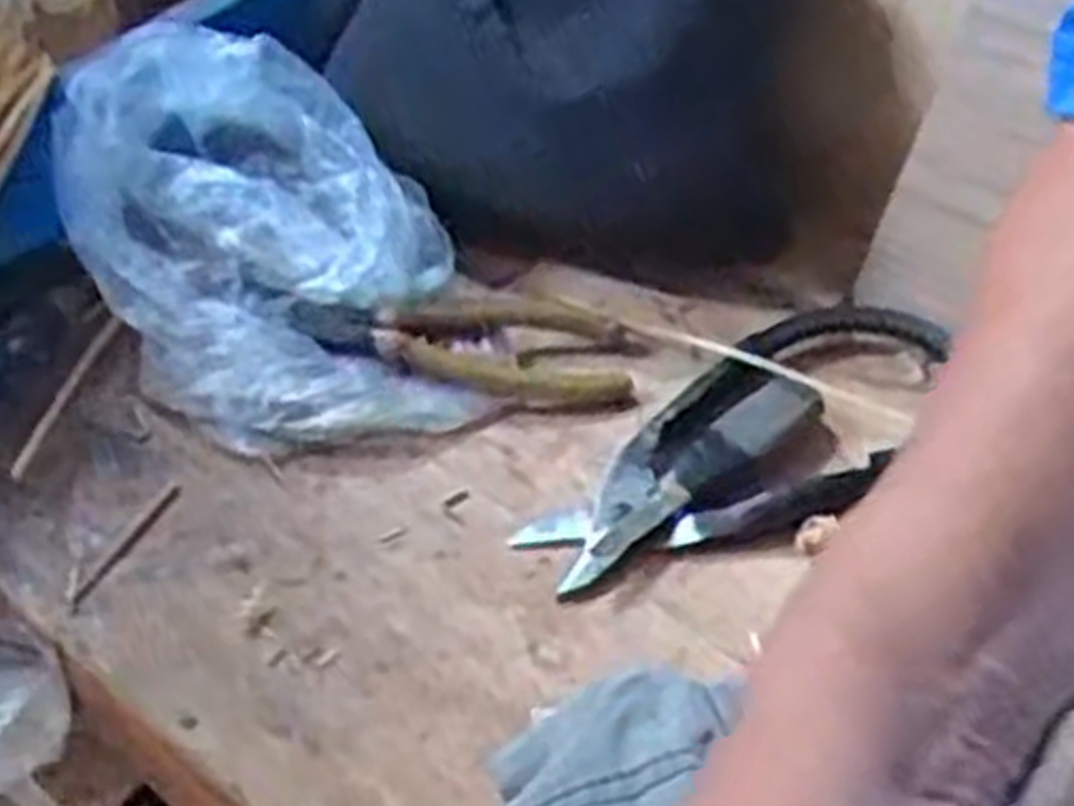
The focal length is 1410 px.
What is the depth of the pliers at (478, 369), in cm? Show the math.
Edges: (292, 307), (635, 387)
True size parallel to the image plane ~ 15.4 cm
Size in pixels = sqrt((635 - 292)**2 + (387 - 307)**2) = 352 px
Depth = focal length * true size / size in pixels = 1410 * 15.4 / 352 = 61.7 cm
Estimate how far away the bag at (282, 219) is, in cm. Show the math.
Edges: (150, 23), (362, 439)
True size parallel to the image plane ~ 20.5 cm
Size in pixels = sqrt((362 - 150)**2 + (439 - 23)**2) = 467 px
Depth = focal length * true size / size in pixels = 1410 * 20.5 / 467 = 61.9 cm
